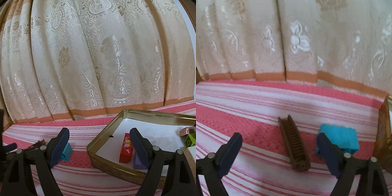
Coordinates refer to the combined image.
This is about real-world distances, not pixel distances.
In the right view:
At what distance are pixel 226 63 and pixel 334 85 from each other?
0.36 m

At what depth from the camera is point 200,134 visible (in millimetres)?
137

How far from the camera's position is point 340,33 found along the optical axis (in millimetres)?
213

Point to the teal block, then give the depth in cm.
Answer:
[339,139], 13.2 cm

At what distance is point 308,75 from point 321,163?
22.4 centimetres

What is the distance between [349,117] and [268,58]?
250mm

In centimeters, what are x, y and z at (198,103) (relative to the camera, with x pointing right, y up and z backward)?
(-27.8, -1.1, -20.9)

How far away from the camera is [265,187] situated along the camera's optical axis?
0.306ft

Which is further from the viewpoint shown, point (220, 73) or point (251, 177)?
point (220, 73)

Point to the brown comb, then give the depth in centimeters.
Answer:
[294, 145], 14.2 centimeters

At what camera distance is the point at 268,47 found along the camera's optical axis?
0.24 m

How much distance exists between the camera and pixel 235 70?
30.0cm

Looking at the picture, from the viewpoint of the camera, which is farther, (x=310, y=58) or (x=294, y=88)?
(x=294, y=88)

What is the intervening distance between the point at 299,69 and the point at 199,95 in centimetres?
33.8

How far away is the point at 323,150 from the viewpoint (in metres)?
0.09

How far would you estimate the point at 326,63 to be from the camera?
0.28m

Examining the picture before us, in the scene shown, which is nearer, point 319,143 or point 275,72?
point 319,143

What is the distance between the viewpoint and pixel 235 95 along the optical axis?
24.7 centimetres

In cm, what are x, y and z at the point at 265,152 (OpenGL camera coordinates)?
(-4.1, -8.2, -13.7)
